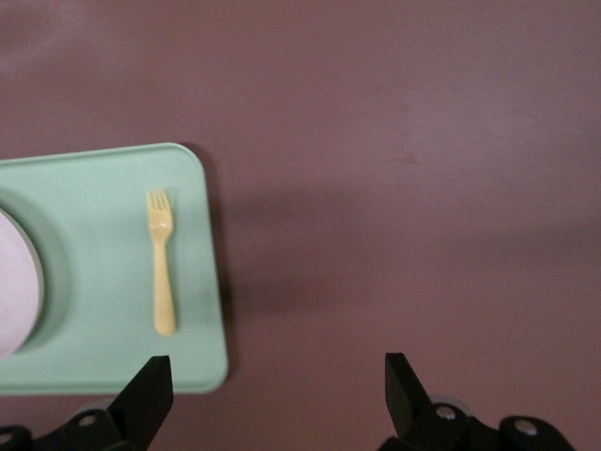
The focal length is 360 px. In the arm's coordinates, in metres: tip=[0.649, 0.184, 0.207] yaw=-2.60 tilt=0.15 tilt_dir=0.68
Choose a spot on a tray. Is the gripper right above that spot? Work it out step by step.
Tray: pixel (78, 204)
Where the gripper would land: (320, 258)
Error right in the image ≈ -0.261 m
Error up in the image ≈ 0.055 m
Image right, in the arm's axes = (cos(yaw), sin(yaw)) = (cos(-2.60), sin(-2.60)) = (-0.857, -0.516)
Image up, in the arm's axes = (-sin(yaw), cos(yaw)) = (0.516, -0.857)
Move = error right * image right + error up * image up = -0.261 * (-0.857, -0.516) + 0.055 * (0.516, -0.857) = (0.252, 0.088) m
Target = tip + move = (0.649, 0.184) + (0.252, 0.088) = (0.901, 0.272) m
Distance to move = sqrt(0.252^2 + 0.088^2) = 0.267 m
Lined up (within 0.02 m)? 0.267 >= 0.02, so no
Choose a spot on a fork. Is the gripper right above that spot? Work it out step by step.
Fork: pixel (160, 209)
Where the gripper would land: (320, 258)
Error right in the image ≈ -0.166 m
Error up in the image ≈ 0.050 m
Image right, in the arm's axes = (cos(yaw), sin(yaw)) = (cos(-2.60), sin(-2.60)) = (-0.857, -0.516)
Image up, in the arm's axes = (-sin(yaw), cos(yaw)) = (0.516, -0.857)
Move = error right * image right + error up * image up = -0.166 * (-0.857, -0.516) + 0.050 * (0.516, -0.857) = (0.168, 0.043) m
Target = tip + move = (0.649, 0.184) + (0.168, 0.043) = (0.817, 0.227) m
Distance to move = sqrt(0.168^2 + 0.043^2) = 0.173 m
Lined up (within 0.02 m)? 0.173 >= 0.02, so no
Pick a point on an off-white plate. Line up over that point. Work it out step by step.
Off-white plate: pixel (22, 281)
Where the gripper would land: (320, 258)
Error right in the image ≈ -0.335 m
Error up in the image ≈ -0.031 m
Image right, in the arm's axes = (cos(yaw), sin(yaw)) = (cos(-2.60), sin(-2.60)) = (-0.857, -0.516)
Image up, in the arm's axes = (-sin(yaw), cos(yaw)) = (0.516, -0.857)
Move = error right * image right + error up * image up = -0.335 * (-0.857, -0.516) + (-0.031) * (0.516, -0.857) = (0.271, 0.199) m
Target = tip + move = (0.649, 0.184) + (0.271, 0.199) = (0.920, 0.383) m
Distance to move = sqrt(0.271^2 + 0.199^2) = 0.336 m
Lined up before the move (within 0.02 m)? 0.336 >= 0.02, so no
